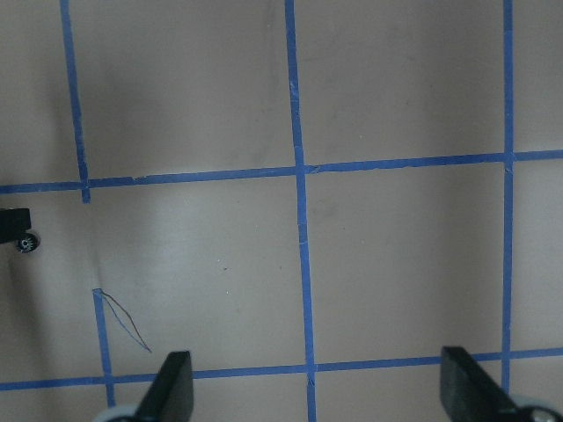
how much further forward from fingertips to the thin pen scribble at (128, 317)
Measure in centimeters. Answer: 31.7 centimeters
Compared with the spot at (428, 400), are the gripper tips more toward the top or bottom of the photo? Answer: Top
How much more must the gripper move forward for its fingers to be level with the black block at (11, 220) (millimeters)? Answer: 197 millimeters
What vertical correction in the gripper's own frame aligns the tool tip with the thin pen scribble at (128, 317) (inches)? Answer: Down 4.1 inches
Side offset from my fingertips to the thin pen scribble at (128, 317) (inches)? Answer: Left 7.8 inches
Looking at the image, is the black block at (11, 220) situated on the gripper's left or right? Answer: Left
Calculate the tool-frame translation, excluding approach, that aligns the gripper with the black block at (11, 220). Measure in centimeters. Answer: Left 24.8 centimeters, then up 2.8 centimeters
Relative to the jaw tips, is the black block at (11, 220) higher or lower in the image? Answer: Higher
